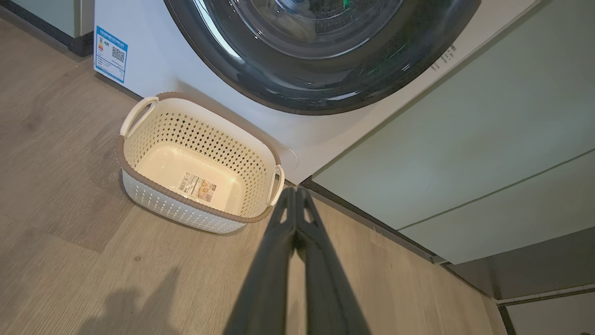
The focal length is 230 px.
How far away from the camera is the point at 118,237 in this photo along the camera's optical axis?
0.406 meters

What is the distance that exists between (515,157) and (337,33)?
1.712ft

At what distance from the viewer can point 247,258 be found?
1.747 ft

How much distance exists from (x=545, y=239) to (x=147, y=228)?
49.08 inches

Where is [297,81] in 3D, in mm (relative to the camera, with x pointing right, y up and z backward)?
(1, 155, -431)

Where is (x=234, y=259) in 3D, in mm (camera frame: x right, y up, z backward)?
(-143, -220, -513)

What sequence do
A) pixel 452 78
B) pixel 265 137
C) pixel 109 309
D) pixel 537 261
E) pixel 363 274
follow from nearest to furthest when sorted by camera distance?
pixel 109 309 < pixel 452 78 < pixel 265 137 < pixel 363 274 < pixel 537 261

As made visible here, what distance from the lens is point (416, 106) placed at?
464 millimetres

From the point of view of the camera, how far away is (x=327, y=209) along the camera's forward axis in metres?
0.795

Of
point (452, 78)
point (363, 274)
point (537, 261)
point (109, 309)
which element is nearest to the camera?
point (109, 309)

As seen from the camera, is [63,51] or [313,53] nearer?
[313,53]

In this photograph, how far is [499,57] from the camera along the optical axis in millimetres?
373

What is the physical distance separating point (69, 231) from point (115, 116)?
0.279m

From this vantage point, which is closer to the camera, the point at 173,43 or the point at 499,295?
the point at 173,43

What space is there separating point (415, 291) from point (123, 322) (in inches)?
36.37

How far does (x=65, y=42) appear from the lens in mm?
486

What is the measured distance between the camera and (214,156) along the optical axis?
0.596m

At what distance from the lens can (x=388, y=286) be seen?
77.7 centimetres

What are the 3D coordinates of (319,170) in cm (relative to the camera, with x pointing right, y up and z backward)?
(6.3, -2.2, -65.9)

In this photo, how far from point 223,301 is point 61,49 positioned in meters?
0.717

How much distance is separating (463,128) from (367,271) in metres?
0.532

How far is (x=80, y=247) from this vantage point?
1.210ft

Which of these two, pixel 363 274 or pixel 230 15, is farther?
pixel 363 274
